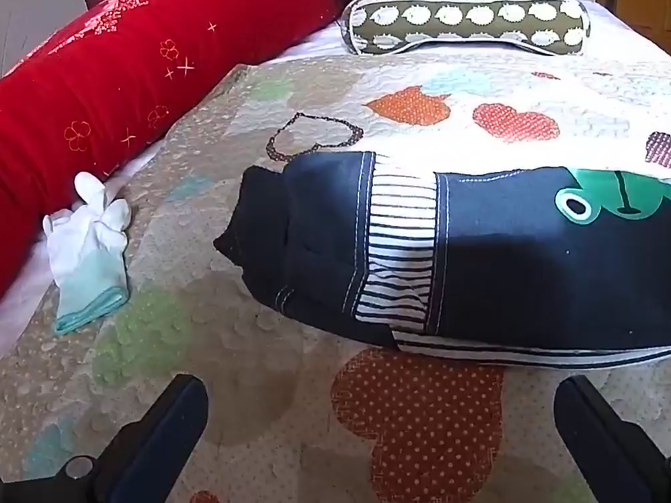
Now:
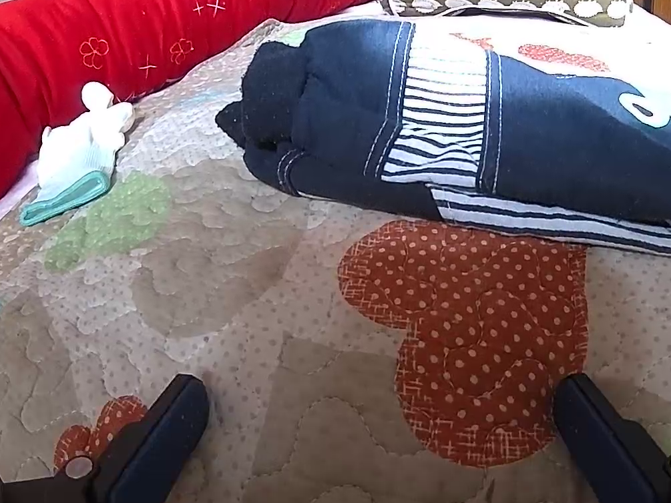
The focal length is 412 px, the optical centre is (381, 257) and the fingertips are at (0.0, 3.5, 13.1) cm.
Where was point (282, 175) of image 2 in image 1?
[279, 306]
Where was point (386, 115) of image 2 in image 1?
[355, 266]
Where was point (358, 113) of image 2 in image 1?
[333, 265]
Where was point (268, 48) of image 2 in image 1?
[252, 177]
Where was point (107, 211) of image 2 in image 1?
[134, 324]
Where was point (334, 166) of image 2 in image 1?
[319, 303]
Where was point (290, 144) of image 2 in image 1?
[283, 283]
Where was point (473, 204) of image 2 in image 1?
[421, 342]
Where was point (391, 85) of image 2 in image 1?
[358, 226]
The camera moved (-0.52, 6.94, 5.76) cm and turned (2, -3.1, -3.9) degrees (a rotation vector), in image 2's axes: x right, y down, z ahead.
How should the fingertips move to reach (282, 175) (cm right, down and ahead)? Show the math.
Same point in image 1: (279, 306)
Lens distortion: small
With the camera's turn undone = (279, 306) rotated by (-2, 3.1, 3.9) degrees = (298, 314)
Disparity in y = 314 - 175 = 139 px
Pixels from centre = 314 - 257 = 57 px
Depth = (focal length * move down - pixels from centre * move ahead) / disparity = (412 * 6.94 - 57 * 5.76) / 139 = (2859.28 - 328.32) / 139 = 2530.96 / 139 = 18.2 cm
Right of the camera = (x - centre x) * depth / focal length = (282 - 381) * 18.2 / 412 = -4.4 cm
Down from the camera = (y - centre y) * depth / focal length = (175 - 257) * 18.2 / 412 = -3.6 cm
Offset = (right, down, depth) - fingertips = (-4.4, -3.6, 18.2) - (0.0, 3.5, 13.1) = (-4.4, -7.1, 5.1) cm
Between the fingers? no
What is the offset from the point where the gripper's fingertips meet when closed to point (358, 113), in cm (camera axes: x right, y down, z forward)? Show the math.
Same point in image 1: (333, 265)
Lens distortion: small
With the camera's turn undone = (333, 265) rotated by (-2, 3.1, 3.9) degrees = (354, 277)
Disparity in y = 277 - 113 = 164 px
Pixels from centre = 277 - 257 = 20 px
Depth = (focal length * move down - pixels from centre * move ahead) / disparity = (412 * 6.94 - 20 * 5.76) / 164 = (2859.28 - 115.2) / 164 = 2744.08 / 164 = 16.7 cm
Right of the camera ~ -1.0 cm
Down from the camera ~ -6.1 cm
Offset = (right, down, depth) - fingertips = (-1.0, -6.1, 16.7) - (0.0, 3.5, 13.1) = (-1.0, -9.6, 3.6) cm
Between the fingers? no
